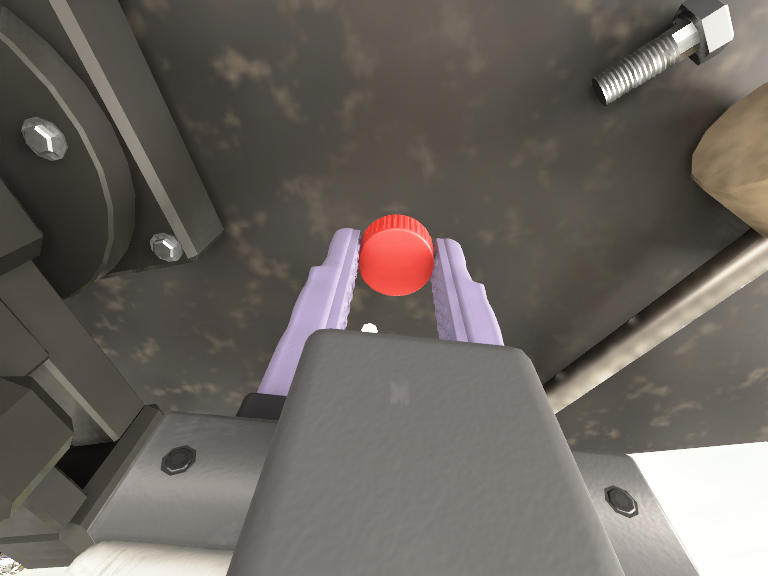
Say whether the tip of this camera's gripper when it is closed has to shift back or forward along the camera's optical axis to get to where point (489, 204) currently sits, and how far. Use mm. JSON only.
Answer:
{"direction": "forward", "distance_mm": 60}

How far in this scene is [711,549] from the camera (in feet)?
5.225

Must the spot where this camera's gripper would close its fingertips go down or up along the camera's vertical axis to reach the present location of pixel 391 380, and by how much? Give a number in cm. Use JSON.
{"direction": "down", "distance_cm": 2.8}

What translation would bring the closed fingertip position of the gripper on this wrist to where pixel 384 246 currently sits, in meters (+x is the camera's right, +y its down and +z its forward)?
(-0.005, 0.000, -0.016)

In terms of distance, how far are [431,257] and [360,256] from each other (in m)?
0.030

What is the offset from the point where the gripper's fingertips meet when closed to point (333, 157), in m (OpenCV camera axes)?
(-0.035, -0.060, 0.049)

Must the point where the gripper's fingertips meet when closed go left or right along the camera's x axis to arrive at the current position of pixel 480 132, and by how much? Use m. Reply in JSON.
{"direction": "right", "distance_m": 0.048}

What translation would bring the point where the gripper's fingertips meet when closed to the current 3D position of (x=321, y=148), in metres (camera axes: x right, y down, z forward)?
(-0.042, -0.064, 0.047)

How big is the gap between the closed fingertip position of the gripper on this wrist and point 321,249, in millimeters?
94

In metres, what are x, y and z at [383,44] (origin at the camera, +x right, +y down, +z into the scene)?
(0.000, -0.123, 0.187)

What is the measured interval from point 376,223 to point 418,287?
0.033 m

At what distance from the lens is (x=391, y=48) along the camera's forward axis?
0.616 ft

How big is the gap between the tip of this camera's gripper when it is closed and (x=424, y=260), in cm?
1.8

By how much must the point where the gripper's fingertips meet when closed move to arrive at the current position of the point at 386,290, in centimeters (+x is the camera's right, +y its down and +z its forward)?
(-0.4, 1.8, -0.4)

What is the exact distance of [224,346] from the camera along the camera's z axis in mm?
296

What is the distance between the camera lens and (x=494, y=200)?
22.7cm

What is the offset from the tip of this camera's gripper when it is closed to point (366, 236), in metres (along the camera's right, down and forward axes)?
(-0.013, -0.005, -0.013)

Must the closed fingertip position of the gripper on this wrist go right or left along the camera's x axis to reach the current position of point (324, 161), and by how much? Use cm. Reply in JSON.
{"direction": "left", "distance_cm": 4.1}

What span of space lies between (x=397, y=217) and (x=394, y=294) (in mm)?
34

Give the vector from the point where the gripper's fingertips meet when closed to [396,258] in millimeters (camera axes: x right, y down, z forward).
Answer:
(0, 5, -13)
